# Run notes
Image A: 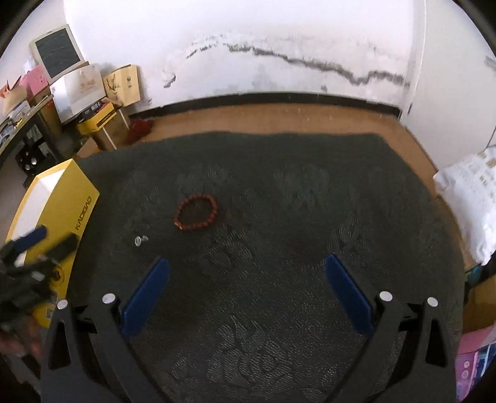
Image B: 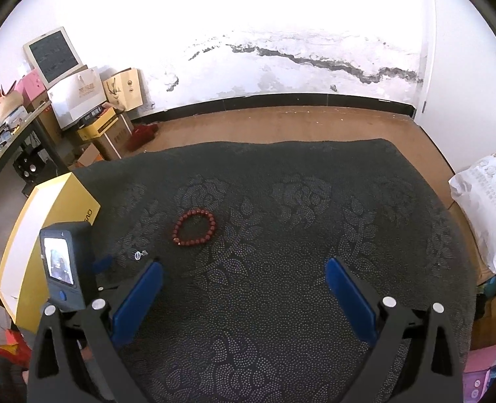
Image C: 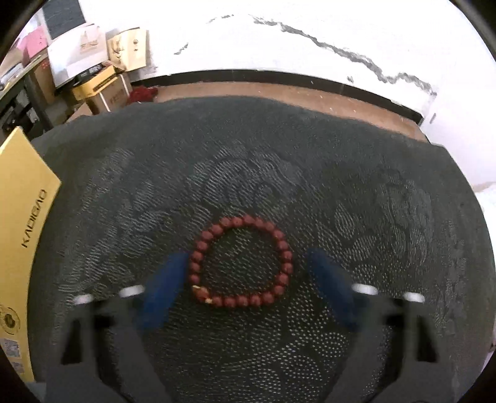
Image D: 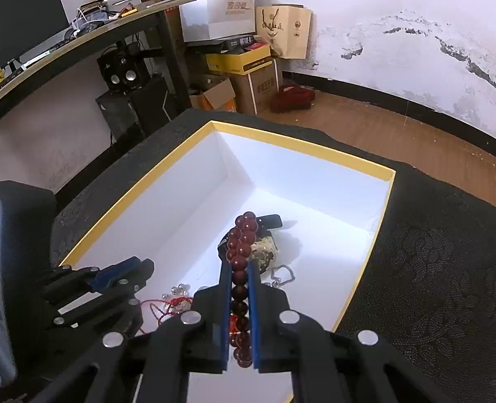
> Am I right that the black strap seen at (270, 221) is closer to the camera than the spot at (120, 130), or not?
yes
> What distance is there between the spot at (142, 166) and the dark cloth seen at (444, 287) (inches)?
That's roughly 21.3 inches.
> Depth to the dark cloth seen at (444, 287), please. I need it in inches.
Its depth is about 8.8 inches.
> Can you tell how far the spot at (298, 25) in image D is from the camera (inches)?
The depth is 45.9 inches.
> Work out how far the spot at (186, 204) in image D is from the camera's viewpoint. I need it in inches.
It's about 13.5 inches away.
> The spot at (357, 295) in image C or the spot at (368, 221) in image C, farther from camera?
That would be the spot at (368, 221) in image C.
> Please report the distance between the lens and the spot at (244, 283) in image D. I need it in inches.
4.4 inches, roughly.
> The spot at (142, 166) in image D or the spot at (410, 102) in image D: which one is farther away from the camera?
The spot at (410, 102) in image D sits farther back.
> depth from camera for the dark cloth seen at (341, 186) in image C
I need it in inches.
5.7 inches, roughly.
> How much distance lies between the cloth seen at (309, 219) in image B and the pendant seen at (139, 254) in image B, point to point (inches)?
Approximately 10.1 inches.
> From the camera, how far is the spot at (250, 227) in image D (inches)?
5.2 inches from the camera.
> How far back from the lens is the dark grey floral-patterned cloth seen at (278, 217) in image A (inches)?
About 10.0 inches from the camera.
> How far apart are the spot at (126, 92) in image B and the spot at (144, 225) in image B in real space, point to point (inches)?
About 57.9 inches.
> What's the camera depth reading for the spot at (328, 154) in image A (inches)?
Roughly 12.6 inches from the viewpoint.
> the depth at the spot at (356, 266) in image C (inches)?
It's 4.4 inches away.
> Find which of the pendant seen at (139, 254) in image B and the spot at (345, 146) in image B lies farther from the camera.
The spot at (345, 146) in image B, I'd say.
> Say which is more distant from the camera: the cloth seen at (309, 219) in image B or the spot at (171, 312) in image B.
That's the cloth seen at (309, 219) in image B.
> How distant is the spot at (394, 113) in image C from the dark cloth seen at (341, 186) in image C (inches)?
Somewhere around 64.2 inches.
